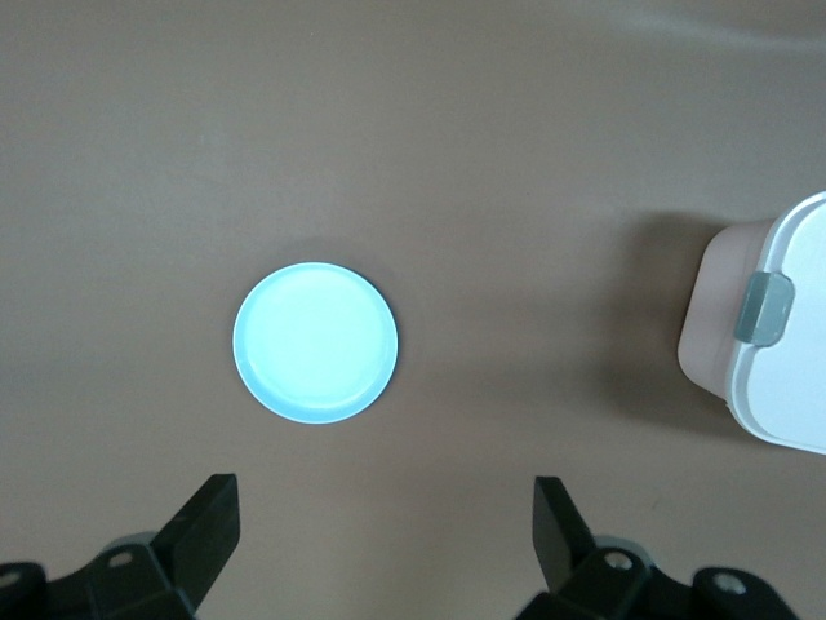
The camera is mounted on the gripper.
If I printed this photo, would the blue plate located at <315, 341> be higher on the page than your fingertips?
yes

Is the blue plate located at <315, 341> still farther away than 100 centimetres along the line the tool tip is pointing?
no

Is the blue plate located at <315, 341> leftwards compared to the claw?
yes

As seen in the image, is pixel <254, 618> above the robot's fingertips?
no

